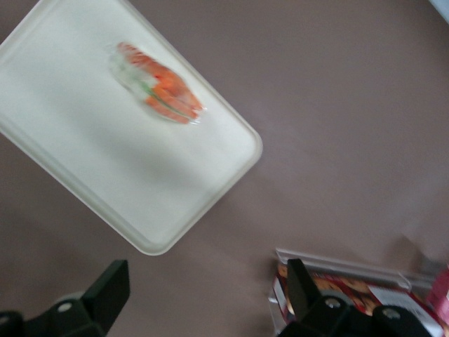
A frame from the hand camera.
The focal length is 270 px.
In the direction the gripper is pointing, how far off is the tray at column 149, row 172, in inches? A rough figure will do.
In the gripper's forward direction, the gap from the tips to the tray at column 149, row 172 measures 11 inches.
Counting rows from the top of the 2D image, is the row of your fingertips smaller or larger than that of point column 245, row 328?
The row number is smaller for the fingertips.
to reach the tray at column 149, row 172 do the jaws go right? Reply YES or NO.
NO.
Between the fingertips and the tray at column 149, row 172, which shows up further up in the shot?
In the shot, the tray at column 149, row 172 appears further up.
